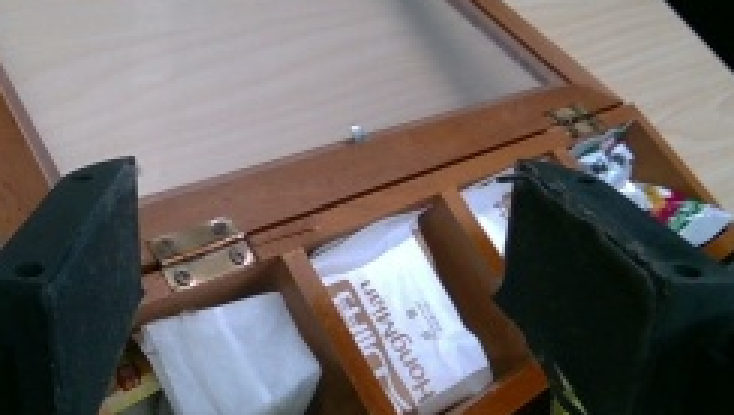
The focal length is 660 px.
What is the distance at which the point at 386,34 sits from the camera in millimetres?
331

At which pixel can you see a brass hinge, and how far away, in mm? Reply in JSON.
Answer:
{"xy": [200, 254], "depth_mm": 160}

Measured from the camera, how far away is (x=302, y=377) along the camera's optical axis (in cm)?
16.1

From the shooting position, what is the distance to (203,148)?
0.239 meters

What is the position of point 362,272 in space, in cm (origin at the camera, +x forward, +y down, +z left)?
(20.0, 1.9, 0.2)

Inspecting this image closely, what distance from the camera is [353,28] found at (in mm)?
320

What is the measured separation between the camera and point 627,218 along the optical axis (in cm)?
8.8

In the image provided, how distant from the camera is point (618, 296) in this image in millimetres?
81

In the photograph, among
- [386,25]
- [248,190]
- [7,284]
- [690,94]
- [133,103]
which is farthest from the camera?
[690,94]

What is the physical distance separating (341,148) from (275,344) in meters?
0.071

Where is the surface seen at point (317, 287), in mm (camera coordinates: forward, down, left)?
(171, 21, 13)

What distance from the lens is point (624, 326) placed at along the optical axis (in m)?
0.080

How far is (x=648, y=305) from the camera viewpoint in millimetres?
76

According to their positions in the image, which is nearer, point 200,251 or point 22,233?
point 22,233

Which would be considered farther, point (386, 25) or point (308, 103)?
point (386, 25)

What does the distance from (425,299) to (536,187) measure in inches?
4.43

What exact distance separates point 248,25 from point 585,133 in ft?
0.486

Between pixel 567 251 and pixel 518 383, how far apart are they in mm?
109
